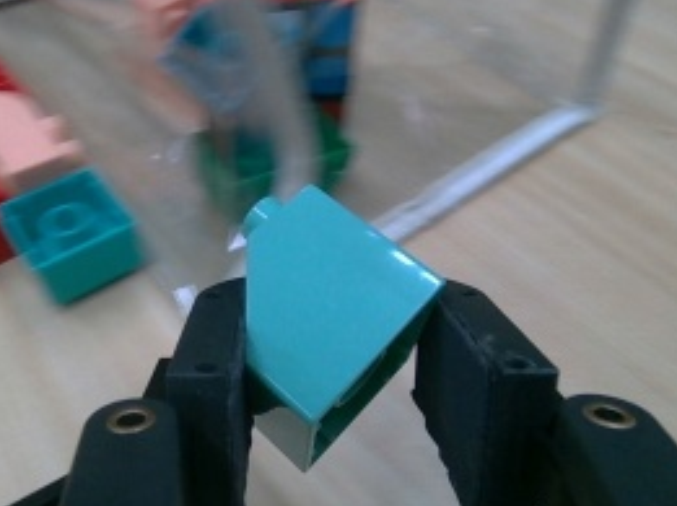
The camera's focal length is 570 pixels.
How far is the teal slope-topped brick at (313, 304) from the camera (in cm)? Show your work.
Actual span ≈ 2.7 cm
Edges: (255, 383), (372, 227)
Span in pixels = √((372 − 255)² + (383 − 227)²) = 195 px
Distance from the camera = focal length × actual span ÷ span in pixels = 570 × 2.7 ÷ 195 = 7.9 cm
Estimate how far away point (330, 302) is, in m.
0.076
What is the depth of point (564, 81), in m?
0.265
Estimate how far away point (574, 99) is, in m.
0.247
